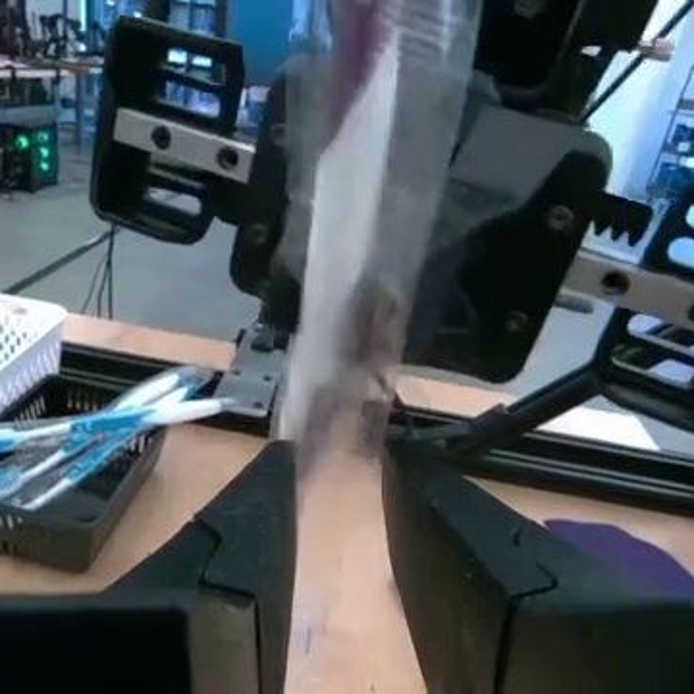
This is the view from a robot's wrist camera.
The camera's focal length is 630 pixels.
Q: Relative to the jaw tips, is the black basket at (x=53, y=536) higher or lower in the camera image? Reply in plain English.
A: In the camera image, the black basket at (x=53, y=536) appears lower than the jaw tips.
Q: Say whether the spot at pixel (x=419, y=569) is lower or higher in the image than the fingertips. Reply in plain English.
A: The spot at pixel (x=419, y=569) is lower in the image.
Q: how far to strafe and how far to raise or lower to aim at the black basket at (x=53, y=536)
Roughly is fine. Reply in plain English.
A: 143 mm left and 170 mm down, roughly.
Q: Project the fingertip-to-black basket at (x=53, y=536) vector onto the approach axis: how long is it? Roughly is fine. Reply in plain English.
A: Around 209 mm to go.
